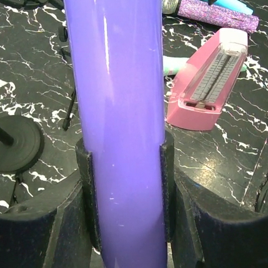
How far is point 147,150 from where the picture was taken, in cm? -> 9.6 cm
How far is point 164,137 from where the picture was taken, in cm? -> 10.4 cm
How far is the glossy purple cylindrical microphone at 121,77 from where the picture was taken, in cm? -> 8.6 cm
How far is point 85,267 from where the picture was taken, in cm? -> 11.1 cm
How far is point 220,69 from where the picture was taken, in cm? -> 34.7 cm
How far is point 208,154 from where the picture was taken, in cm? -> 47.2 cm
